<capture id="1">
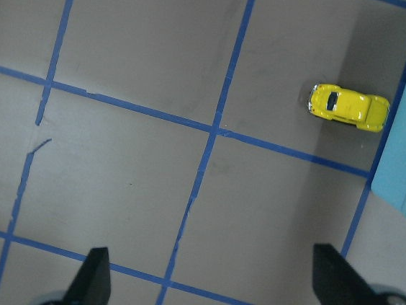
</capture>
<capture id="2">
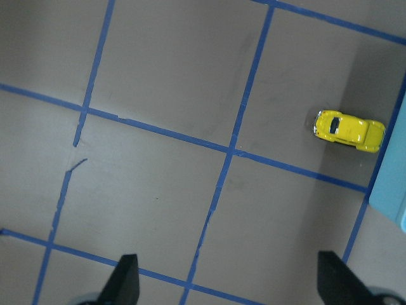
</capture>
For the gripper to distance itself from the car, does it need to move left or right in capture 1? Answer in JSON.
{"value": "left"}

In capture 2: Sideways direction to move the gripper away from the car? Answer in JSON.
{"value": "left"}

